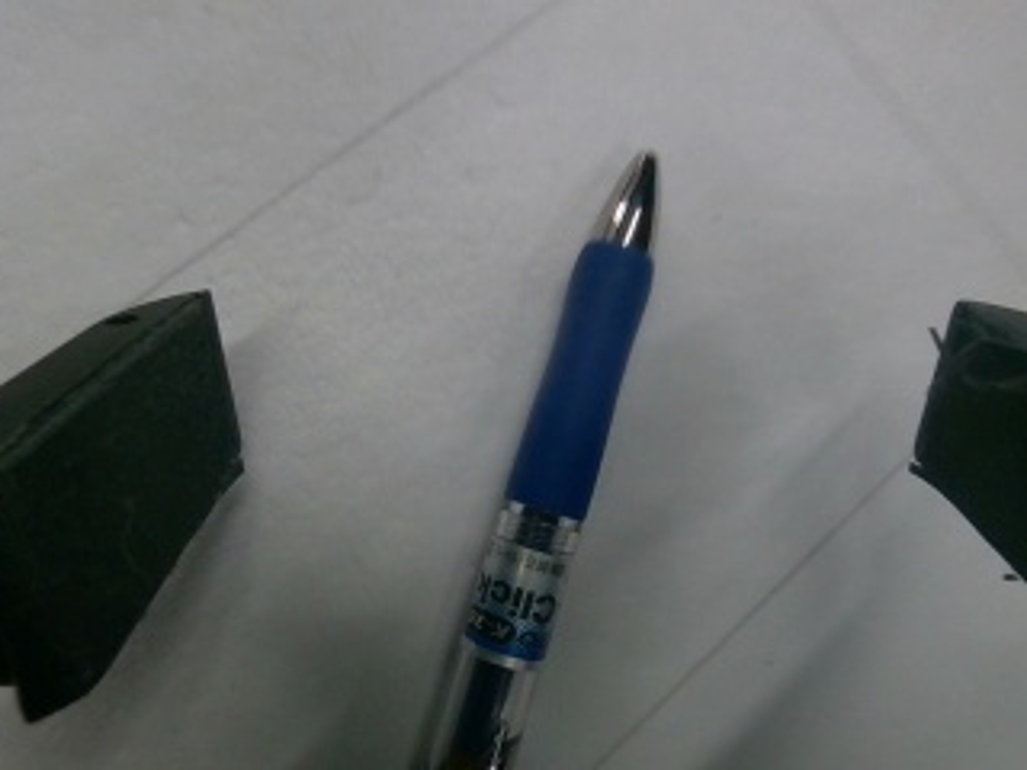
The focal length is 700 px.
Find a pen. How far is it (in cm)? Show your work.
Location: (518, 585)
Opposite edges: (517, 454), (595, 476)
Size in pixels = sqrt((595 - 517)^2 + (476 - 454)^2) = 81 px
True size: about 1.1 cm
Depth = focal length * true size / size in pixels = 700 * 1.1 / 81 = 9.5 cm
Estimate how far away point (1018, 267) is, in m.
0.114
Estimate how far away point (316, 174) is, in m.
0.101
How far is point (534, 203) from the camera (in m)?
0.105
